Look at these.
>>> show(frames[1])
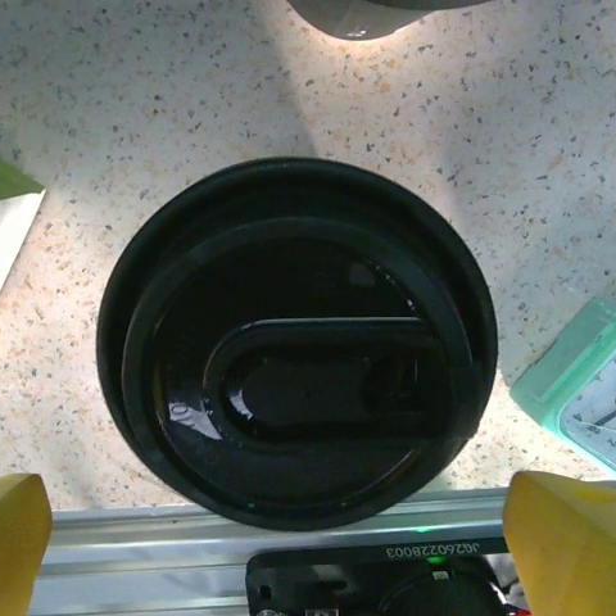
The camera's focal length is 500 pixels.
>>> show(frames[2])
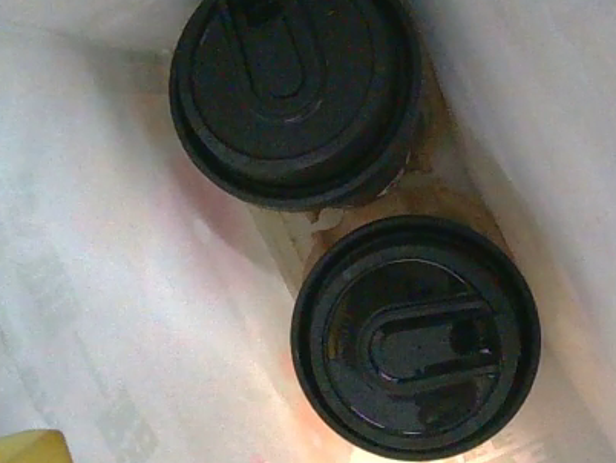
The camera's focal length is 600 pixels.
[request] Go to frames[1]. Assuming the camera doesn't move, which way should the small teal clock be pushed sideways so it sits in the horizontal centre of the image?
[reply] left
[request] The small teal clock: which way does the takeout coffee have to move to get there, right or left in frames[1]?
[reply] right
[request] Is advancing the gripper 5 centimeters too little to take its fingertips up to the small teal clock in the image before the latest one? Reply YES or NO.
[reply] YES
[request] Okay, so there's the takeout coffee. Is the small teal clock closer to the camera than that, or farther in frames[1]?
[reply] farther
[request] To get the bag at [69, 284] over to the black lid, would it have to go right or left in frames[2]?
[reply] right
